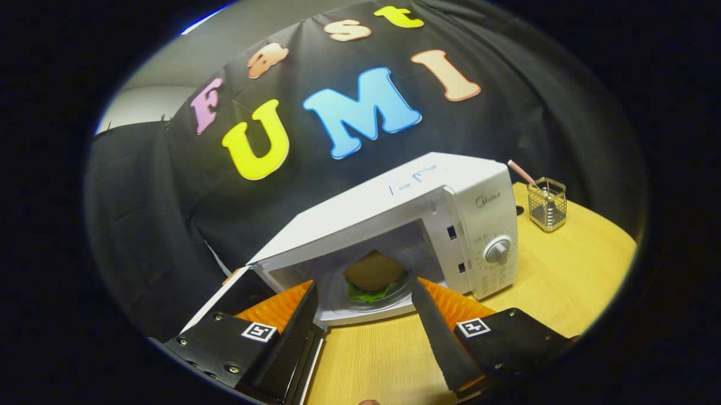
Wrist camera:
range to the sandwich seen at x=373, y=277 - 13.1 inches
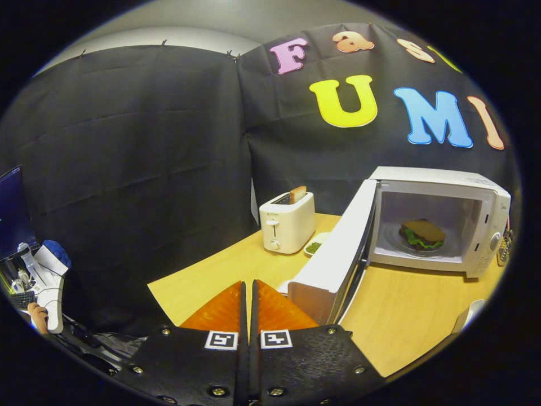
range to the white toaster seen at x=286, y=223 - 20.3 inches
